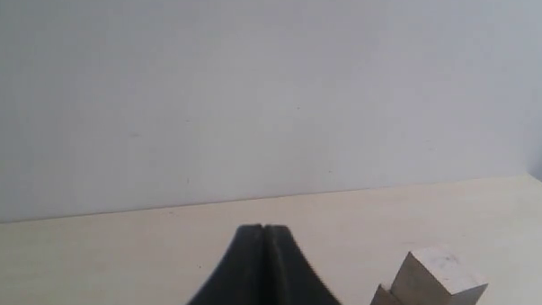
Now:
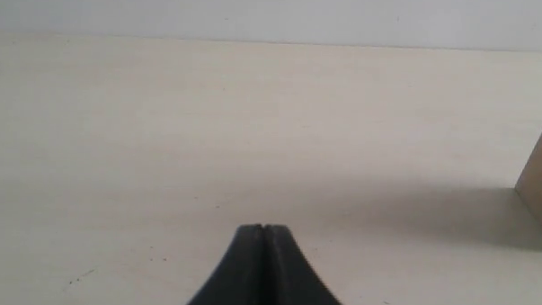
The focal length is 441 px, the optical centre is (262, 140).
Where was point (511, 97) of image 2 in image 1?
hidden
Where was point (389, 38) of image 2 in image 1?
[183, 199]
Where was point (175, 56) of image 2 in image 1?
out of view
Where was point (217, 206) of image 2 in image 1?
out of view
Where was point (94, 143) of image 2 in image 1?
out of view
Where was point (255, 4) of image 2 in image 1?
[24, 184]
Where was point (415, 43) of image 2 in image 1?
[209, 201]
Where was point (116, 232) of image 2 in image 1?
out of view
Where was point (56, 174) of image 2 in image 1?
out of view
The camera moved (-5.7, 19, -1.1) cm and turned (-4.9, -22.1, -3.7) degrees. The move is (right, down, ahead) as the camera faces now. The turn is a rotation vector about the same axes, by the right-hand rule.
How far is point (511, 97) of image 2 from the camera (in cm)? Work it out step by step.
Same point in image 1: hidden, so can't triangulate
Depth by eye ≈ 57.9 cm
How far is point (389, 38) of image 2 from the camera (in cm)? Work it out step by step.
Same point in image 1: (183, 199)
Lens distortion: small
Without the rotation = (183, 199) rotated by (4.9, 22.1, 3.7) degrees = (353, 161)
Disparity in y = 161 - 38 = 123 px
Pixels from centre = 161 - 140 = 21 px
Depth = (focal length · move down - pixels from centre · move ahead) / disparity = (441 · 19 - 21 · (-1.1)) / 123 = (8379 - (-23.1)) / 123 = 8402.1 / 123 = 68.3 cm
